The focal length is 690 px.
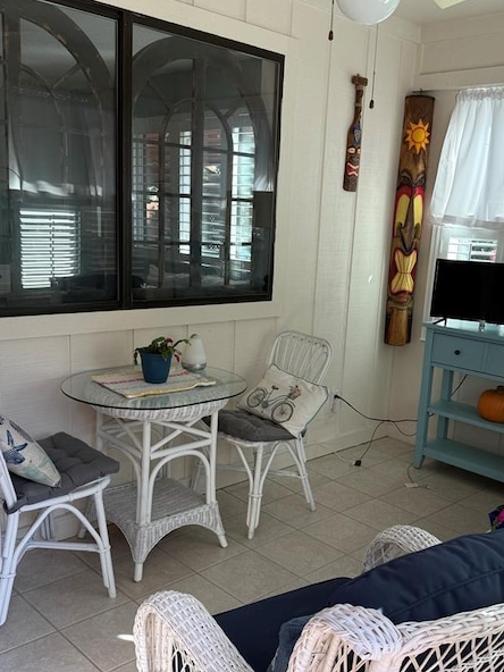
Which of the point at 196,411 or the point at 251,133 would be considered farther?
the point at 251,133

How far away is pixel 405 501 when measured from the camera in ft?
11.9

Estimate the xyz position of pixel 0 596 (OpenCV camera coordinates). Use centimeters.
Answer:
(-85, 88, 232)

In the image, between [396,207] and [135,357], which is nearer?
[135,357]

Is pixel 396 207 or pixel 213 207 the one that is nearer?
pixel 213 207

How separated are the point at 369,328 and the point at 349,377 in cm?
35

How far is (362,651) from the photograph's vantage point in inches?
35.0

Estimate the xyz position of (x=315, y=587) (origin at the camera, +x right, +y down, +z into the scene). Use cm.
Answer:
(17, 69, 186)

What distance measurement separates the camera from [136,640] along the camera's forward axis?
1537 millimetres

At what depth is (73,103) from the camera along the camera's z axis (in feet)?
9.42

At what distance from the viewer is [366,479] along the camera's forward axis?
12.8ft

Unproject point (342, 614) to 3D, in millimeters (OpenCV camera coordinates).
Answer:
(130, 401, 964)

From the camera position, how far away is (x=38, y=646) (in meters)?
2.28

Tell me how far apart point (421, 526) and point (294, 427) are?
2.67ft

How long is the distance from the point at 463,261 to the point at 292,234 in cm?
97

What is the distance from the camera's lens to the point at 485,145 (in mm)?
4040

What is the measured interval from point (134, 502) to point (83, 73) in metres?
1.78

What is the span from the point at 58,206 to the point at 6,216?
0.23m

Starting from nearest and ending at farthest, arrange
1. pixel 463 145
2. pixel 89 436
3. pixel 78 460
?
pixel 78 460
pixel 89 436
pixel 463 145

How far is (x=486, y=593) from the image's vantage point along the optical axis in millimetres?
1108

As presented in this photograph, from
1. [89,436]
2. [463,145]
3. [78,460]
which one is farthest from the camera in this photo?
[463,145]

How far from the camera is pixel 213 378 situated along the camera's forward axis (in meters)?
3.05

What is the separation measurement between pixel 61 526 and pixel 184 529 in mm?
549
